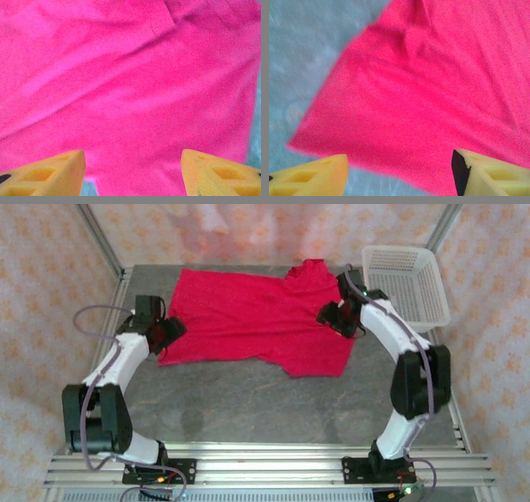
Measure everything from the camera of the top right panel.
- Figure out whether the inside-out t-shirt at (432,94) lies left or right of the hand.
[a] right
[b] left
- a
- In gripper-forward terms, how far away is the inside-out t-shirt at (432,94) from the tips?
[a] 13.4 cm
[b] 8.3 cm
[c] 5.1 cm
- a
